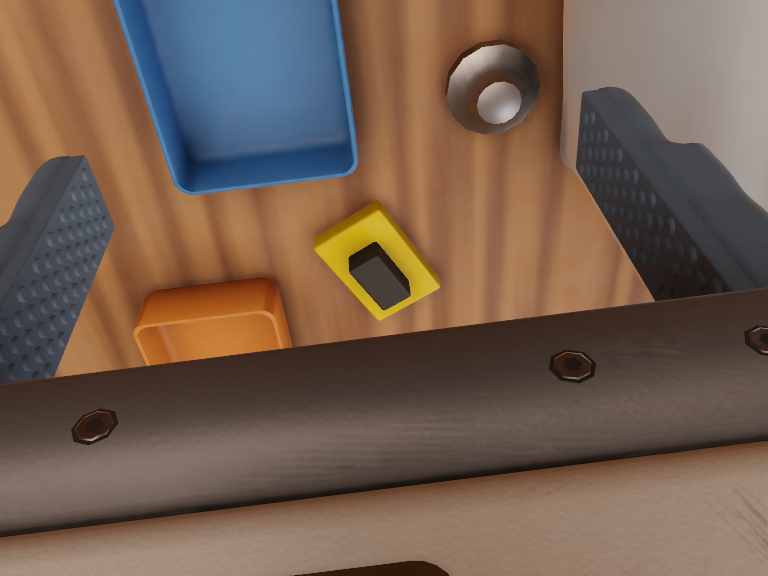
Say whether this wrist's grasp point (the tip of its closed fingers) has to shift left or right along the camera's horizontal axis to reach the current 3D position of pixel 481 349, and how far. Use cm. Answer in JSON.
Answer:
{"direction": "right", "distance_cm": 2.1}

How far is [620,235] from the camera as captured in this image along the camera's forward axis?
0.141 metres

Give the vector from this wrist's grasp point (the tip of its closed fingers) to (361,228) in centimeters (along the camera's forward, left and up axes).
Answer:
(26.5, 0.3, 0.7)

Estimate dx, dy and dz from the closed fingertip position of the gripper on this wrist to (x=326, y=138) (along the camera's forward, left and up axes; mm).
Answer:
(238, 23, 57)

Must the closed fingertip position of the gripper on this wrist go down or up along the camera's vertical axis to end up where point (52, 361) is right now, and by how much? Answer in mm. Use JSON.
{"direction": "down", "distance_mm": 43}

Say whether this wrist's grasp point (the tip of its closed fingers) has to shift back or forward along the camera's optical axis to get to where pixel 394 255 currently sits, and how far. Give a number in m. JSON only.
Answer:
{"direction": "forward", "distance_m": 0.279}

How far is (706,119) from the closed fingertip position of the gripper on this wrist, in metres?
0.117

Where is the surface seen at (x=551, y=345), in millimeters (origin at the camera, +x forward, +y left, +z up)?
(75, -18, -6)

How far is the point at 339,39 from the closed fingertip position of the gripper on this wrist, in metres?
0.191

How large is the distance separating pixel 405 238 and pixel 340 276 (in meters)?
0.049

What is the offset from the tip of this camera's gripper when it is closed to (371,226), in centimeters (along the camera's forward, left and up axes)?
(26.4, -0.3, 0.8)

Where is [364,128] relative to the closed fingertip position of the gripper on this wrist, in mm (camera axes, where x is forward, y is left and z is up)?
(239, 1, 63)

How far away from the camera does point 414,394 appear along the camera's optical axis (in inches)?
2.83

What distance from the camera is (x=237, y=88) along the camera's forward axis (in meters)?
0.377

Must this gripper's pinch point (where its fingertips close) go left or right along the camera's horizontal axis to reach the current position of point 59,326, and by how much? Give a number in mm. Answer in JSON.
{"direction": "left", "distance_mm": 51}

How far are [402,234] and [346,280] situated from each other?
4.7cm

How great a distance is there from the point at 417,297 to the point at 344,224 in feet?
0.239

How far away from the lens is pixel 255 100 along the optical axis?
382 mm

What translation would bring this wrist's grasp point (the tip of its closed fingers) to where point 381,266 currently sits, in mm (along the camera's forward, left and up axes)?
(264, -9, -16)

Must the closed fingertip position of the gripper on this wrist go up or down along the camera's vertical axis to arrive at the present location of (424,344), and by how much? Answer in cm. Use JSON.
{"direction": "down", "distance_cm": 3.6}
